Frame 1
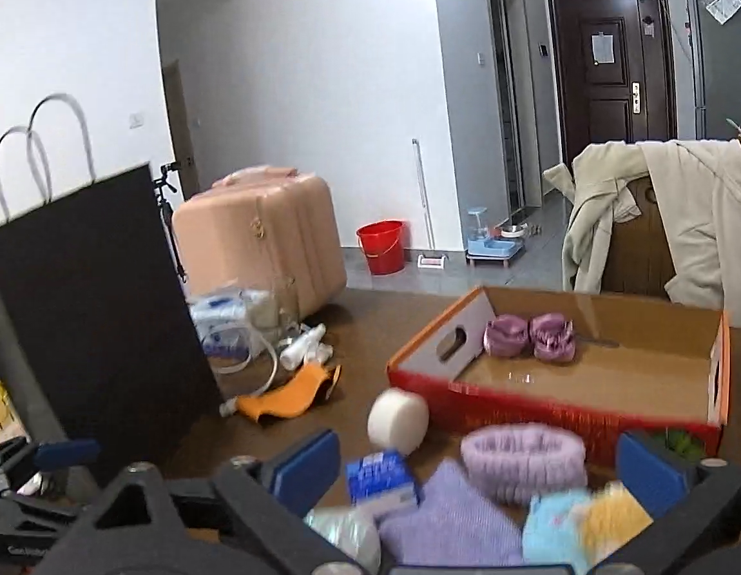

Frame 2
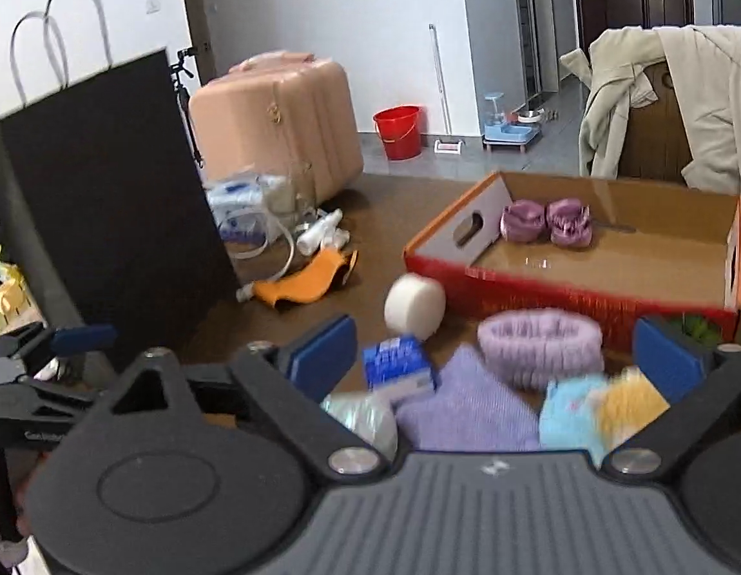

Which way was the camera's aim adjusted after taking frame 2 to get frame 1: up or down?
up

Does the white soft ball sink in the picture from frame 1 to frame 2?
no

